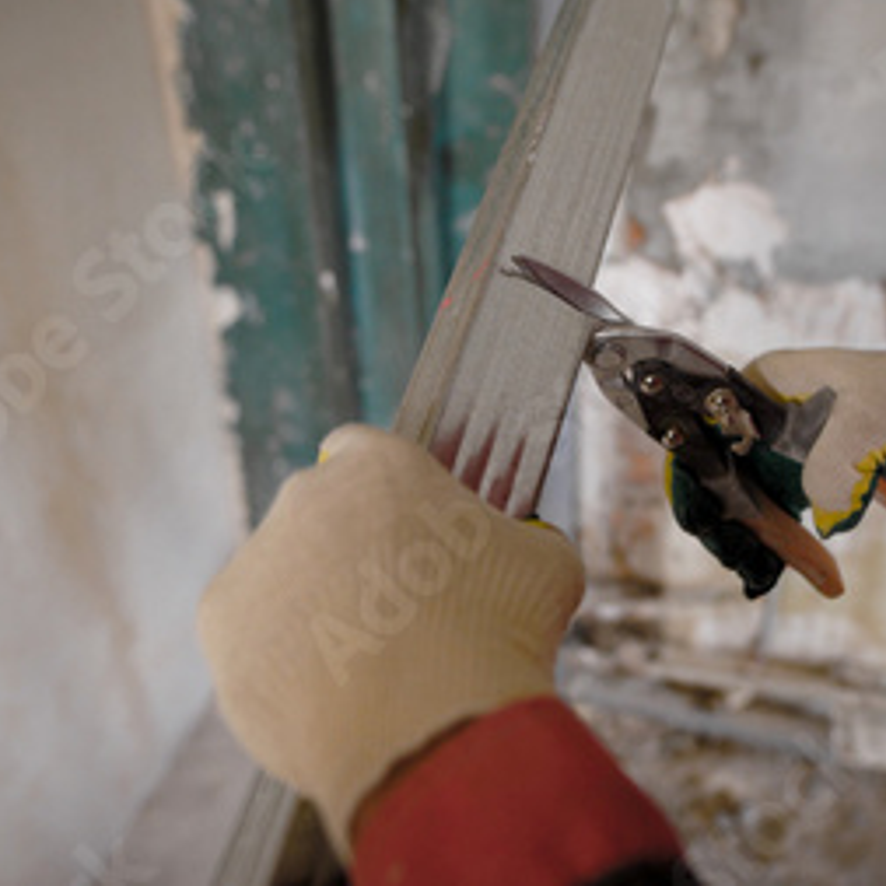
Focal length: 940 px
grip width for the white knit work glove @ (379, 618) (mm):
107
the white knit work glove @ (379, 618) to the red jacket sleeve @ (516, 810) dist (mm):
82
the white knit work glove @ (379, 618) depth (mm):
334
